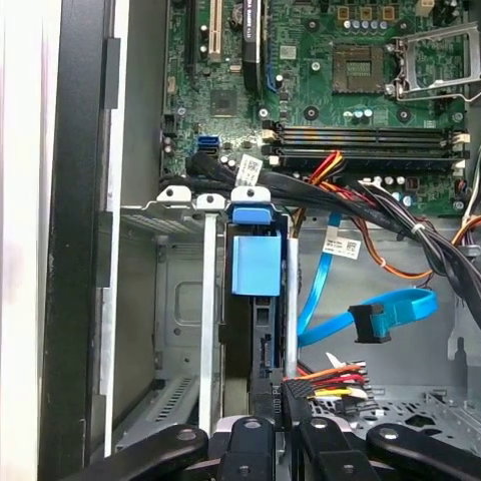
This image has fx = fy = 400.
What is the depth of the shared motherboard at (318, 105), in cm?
32.4
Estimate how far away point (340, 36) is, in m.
0.326
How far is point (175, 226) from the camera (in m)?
0.264
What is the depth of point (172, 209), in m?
0.194
